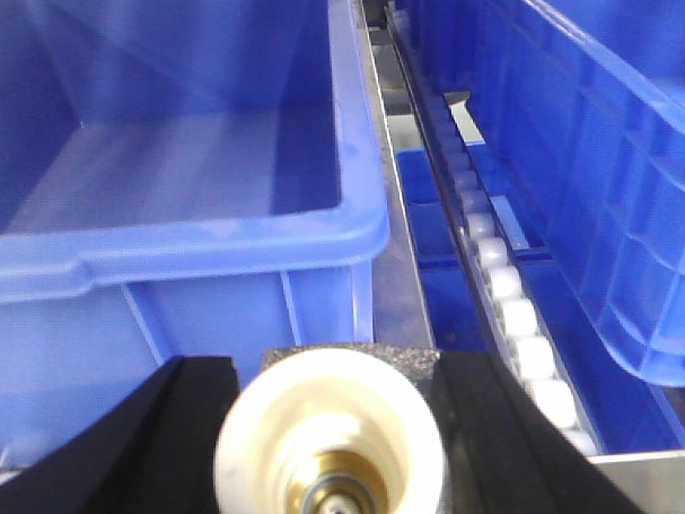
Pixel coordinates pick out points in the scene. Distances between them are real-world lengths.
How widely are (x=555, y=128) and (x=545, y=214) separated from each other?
0.225 feet

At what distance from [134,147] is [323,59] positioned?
9.11 inches

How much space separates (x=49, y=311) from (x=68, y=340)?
2.3cm

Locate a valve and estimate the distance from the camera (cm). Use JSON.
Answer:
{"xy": [315, 414], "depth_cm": 10.0}

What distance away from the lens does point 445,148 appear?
0.58 metres

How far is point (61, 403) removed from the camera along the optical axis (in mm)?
292

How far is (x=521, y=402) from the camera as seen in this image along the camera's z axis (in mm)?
94

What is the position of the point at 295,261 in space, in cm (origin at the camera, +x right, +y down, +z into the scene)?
(-1.8, 0.2, 21.2)

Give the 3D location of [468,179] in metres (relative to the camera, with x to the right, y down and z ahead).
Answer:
(0.119, -0.074, 0.527)

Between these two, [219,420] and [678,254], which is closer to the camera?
[219,420]

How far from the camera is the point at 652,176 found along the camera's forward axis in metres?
0.29

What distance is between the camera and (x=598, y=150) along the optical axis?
33.5 centimetres

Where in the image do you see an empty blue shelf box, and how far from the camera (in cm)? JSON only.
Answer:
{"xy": [202, 232], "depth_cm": 21.2}

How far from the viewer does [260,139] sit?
1.945 feet

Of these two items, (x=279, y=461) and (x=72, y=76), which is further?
(x=72, y=76)

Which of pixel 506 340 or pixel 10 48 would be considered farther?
pixel 10 48

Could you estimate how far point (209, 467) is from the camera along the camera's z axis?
0.279ft

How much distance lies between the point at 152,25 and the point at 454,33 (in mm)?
327

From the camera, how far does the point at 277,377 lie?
0.317 feet
